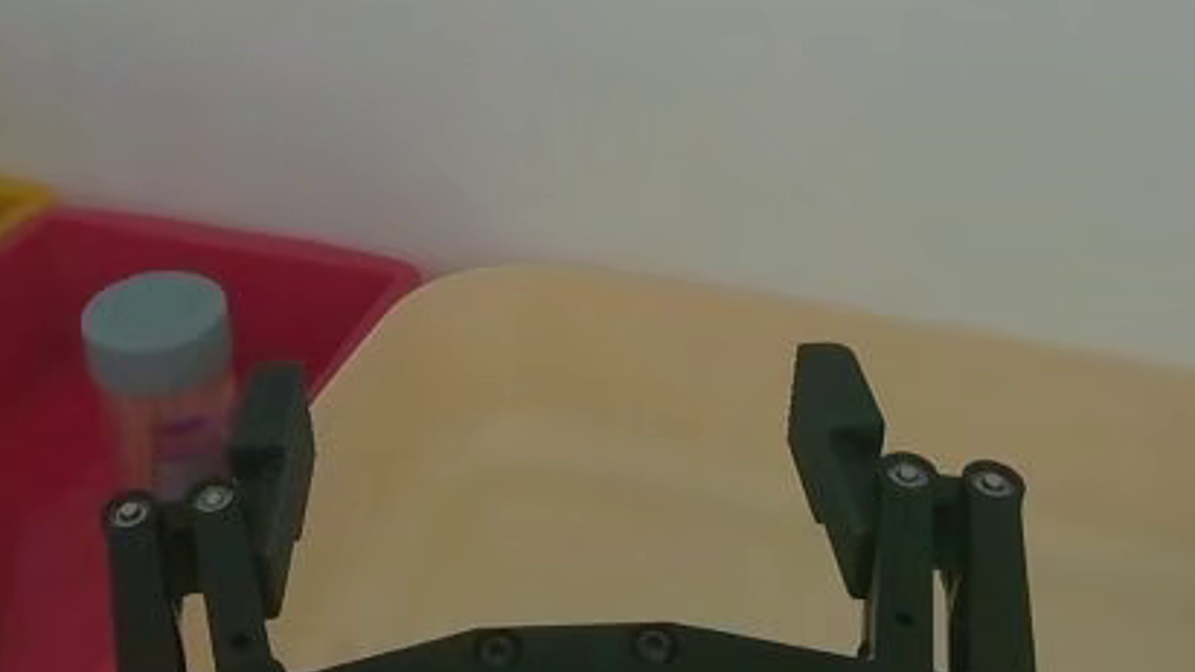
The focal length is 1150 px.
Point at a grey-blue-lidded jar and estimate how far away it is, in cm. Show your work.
Pixel: (161, 347)
Edges: (104, 395), (230, 374)
Span in the image = √((230 − 104)² + (395 − 374)²) = 128 px
True span ≈ 4.2 cm
Distance = focal length × true span ÷ span in the image = 1150 × 4.2 ÷ 128 = 37.7 cm
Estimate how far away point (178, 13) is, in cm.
45.9
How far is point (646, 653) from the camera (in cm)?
11.5
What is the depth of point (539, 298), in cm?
42.8
